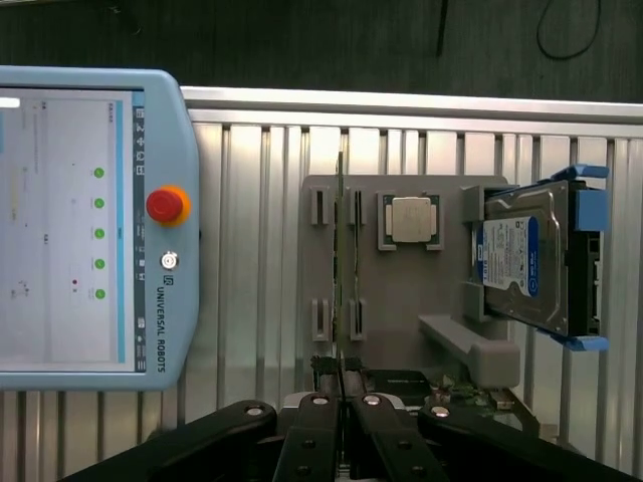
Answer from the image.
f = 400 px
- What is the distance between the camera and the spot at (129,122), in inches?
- Roughly 14.1 inches
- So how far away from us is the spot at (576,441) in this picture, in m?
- Roughly 0.412 metres
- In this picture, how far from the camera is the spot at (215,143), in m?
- Roughly 0.398 metres
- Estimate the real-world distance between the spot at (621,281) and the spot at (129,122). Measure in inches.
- Roughly 20.4 inches
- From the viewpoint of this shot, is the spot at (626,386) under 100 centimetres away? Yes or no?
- Yes
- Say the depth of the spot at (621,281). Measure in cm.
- Roughly 41.3 centimetres
